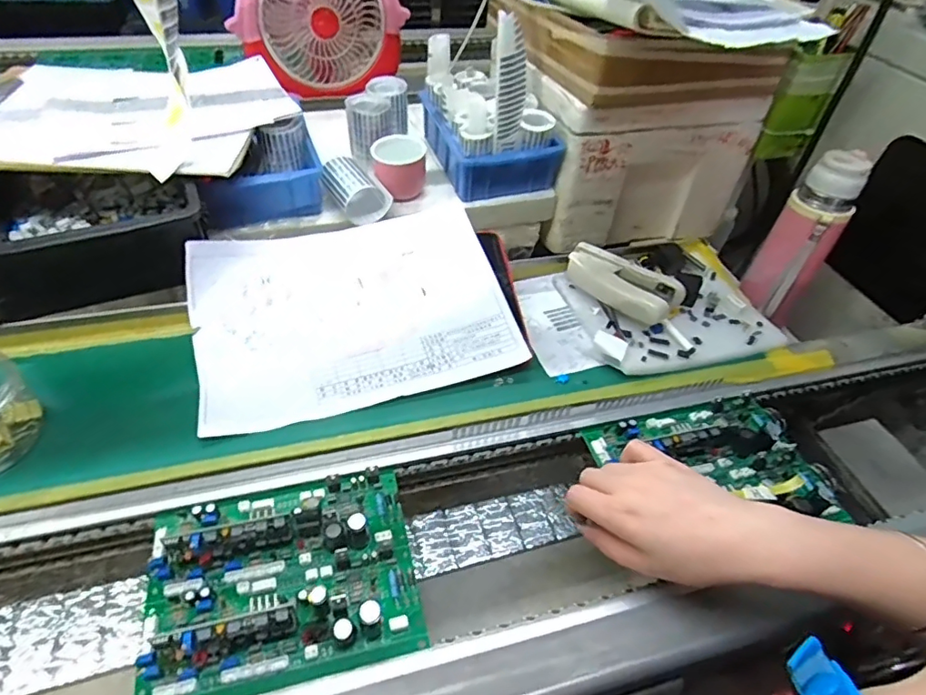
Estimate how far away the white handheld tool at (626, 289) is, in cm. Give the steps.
Edge pixels: (568, 261), (680, 306)
Real span across the line of sight ≈ 12.6 cm
Span in pixels = √((680 − 568)² + (306 − 261)²) = 121 px
Focal length ≈ 530 px
Depth = focal length × real span ÷ span in pixels = 530 × 12.6 ÷ 121 = 55.2 cm
